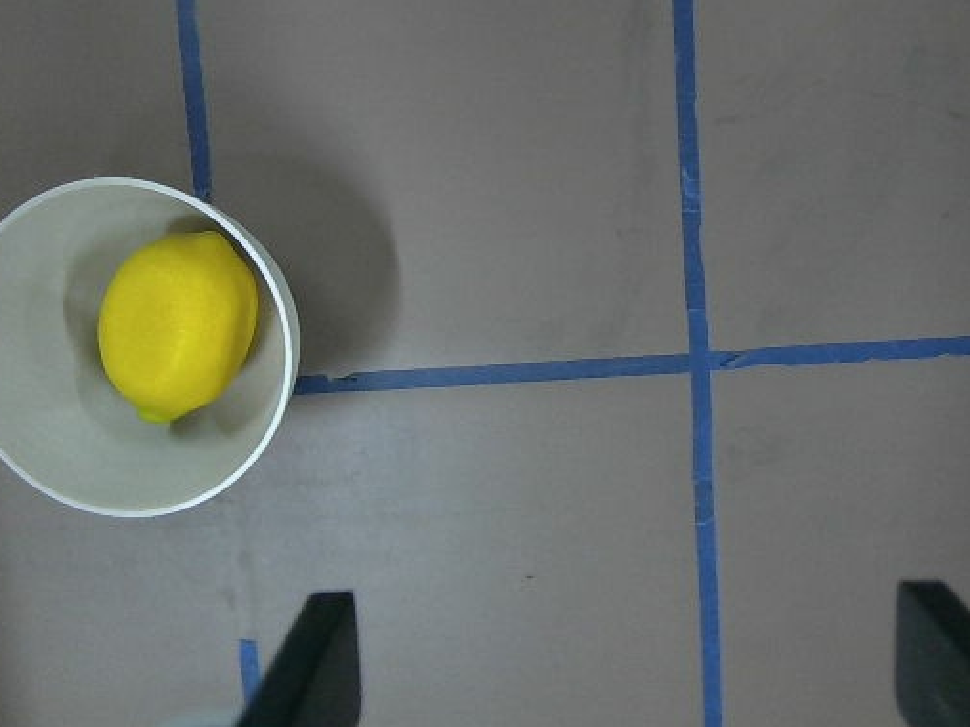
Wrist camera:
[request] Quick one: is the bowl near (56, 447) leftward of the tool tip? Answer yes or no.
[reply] yes
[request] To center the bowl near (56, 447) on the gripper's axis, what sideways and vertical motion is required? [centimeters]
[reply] Move 24.6 cm left and 4.5 cm down.
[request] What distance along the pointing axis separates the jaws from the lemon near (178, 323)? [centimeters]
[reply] Around 24.4 cm forward.
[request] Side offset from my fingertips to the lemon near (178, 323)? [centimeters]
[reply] 18.3 cm left.
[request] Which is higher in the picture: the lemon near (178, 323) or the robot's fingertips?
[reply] The lemon near (178, 323) is higher in the picture.
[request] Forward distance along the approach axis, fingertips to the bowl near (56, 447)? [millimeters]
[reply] That'd be 249 mm.
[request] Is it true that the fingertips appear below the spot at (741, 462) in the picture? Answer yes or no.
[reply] Yes.
